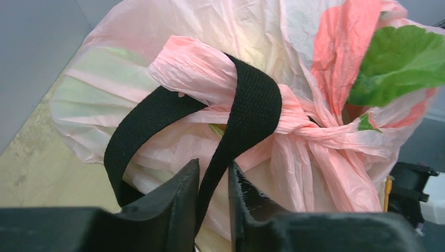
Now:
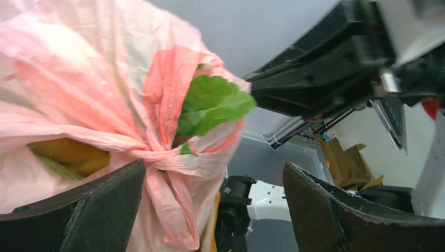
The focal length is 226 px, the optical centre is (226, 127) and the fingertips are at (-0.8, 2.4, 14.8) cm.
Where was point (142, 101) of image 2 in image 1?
[311, 67]
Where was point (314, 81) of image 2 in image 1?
out of view
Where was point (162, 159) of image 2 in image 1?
[337, 136]
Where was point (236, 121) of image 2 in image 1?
[431, 87]
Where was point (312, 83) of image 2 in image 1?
out of view
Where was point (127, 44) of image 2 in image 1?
[292, 7]
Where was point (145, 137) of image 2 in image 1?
[311, 110]
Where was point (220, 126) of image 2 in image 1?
[409, 95]
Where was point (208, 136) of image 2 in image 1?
[391, 107]
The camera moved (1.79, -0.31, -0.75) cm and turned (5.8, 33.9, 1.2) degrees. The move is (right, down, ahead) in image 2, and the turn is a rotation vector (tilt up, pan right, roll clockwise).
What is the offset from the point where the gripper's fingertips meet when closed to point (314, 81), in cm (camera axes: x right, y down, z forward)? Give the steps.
Match in image 1: out of view, so can't triangulate
Depth ≈ 17.4 cm
Right of the camera = (x - centre x) × depth / focal length = (314 - 226) × 17.4 / 226 = 6.8 cm
Down from the camera = (y - centre y) × depth / focal length = (81 - 127) × 17.4 / 226 = -3.5 cm
Offset = (right, down, depth) - fingertips = (6.8, -3.5, 17.4) - (-0.8, 2.4, 14.8) = (7.6, -5.9, 2.6) cm
Between the fingers? no
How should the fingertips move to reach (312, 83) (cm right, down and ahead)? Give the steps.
Match in image 1: out of view, so can't triangulate
Depth ≈ 17.5 cm
Right of the camera = (x - centre x) × depth / focal length = (312 - 226) × 17.5 / 226 = 6.7 cm
Down from the camera = (y - centre y) × depth / focal length = (83 - 127) × 17.5 / 226 = -3.4 cm
Offset = (right, down, depth) - fingertips = (6.7, -3.4, 17.5) - (-0.8, 2.4, 14.8) = (7.5, -5.8, 2.7) cm
Between the fingers? no
